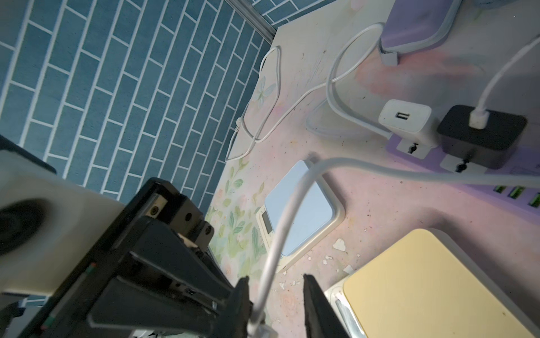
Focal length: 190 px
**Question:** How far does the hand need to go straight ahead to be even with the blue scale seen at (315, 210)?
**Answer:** Approximately 19.0 centimetres

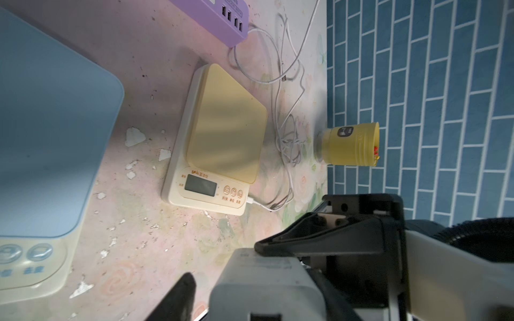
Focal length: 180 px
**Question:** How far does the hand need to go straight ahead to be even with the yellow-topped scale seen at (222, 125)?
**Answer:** Approximately 17.4 centimetres

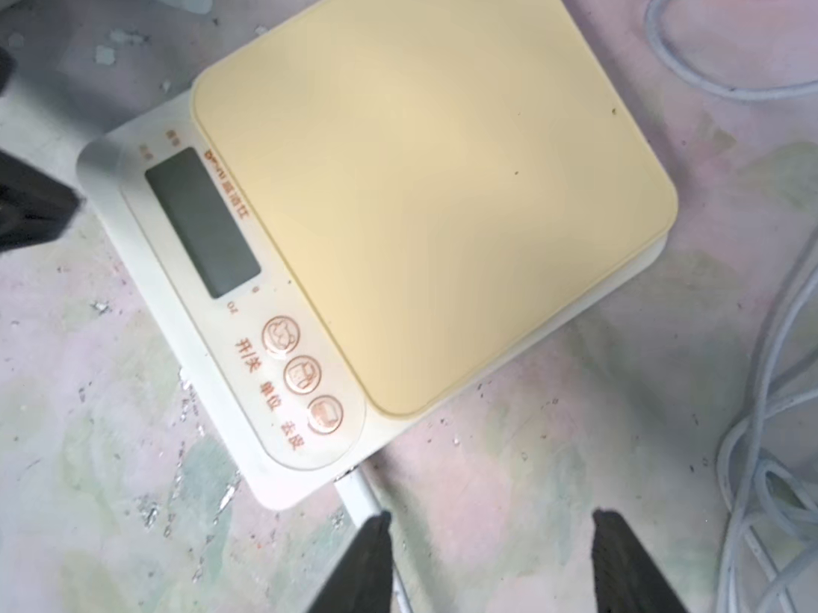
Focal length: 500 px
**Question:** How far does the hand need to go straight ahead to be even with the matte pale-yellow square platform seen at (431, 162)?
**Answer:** Approximately 10.1 centimetres

